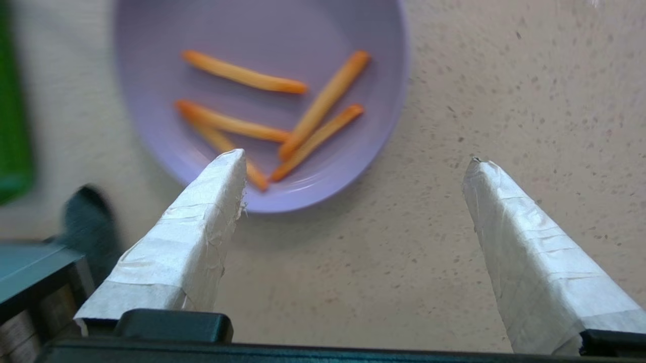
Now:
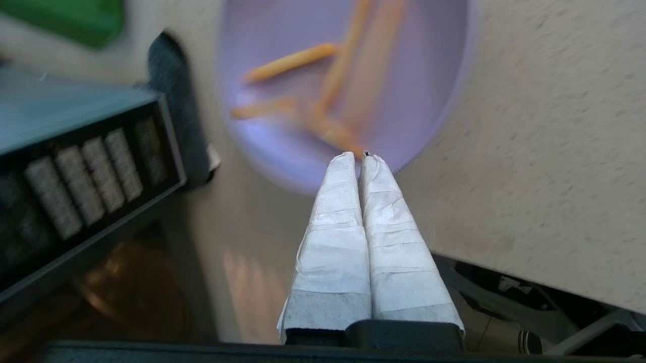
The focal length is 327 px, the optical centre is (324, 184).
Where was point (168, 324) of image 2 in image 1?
out of view
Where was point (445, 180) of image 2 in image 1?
[406, 308]
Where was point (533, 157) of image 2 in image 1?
[484, 276]
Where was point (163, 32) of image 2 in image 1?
[83, 187]
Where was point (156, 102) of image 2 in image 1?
[72, 263]
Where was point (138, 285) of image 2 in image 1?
out of view
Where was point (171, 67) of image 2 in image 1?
[92, 221]
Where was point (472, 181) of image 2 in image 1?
[432, 305]
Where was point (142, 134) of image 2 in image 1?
[53, 307]
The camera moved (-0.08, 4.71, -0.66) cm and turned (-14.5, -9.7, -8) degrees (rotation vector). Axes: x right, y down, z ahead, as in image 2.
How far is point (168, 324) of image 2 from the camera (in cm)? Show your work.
In image 1: out of view, so can't triangulate
Depth ≈ 53.0 cm
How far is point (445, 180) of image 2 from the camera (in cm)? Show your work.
In image 1: (406, 308)
Lens distortion: small
With the camera's turn undone = (406, 308) rotated by (14.5, 9.7, 8) degrees = (448, 238)
Shift in y = 238 - 180 = 58 px
Pixels from centre = 238 - 184 = 54 px
Depth = (focal length · move down - pixels from centre · move ahead) / shift = (327 · 4.71 - 54 · (-0.66)) / 58 = (1540.17 - (-35.64)) / 58 = 1575.81 / 58 = 27.2 cm
